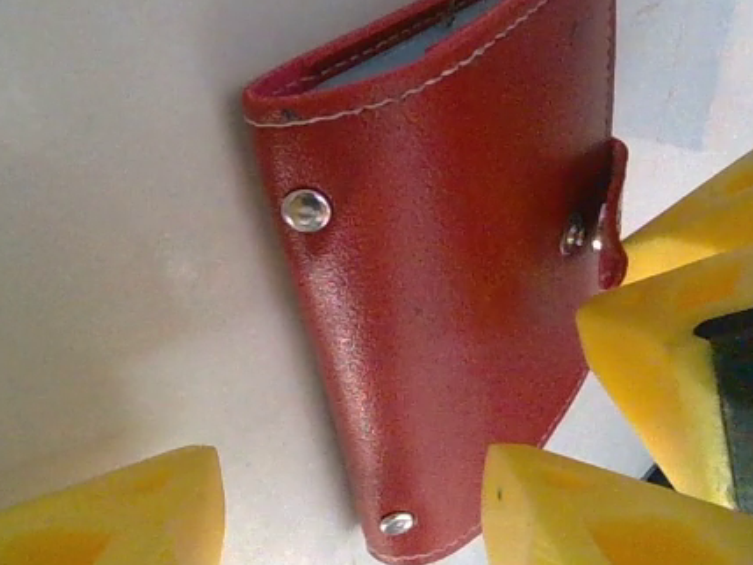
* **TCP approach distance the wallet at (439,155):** 2cm
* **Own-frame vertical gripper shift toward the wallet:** up
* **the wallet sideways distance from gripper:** 1cm to the right
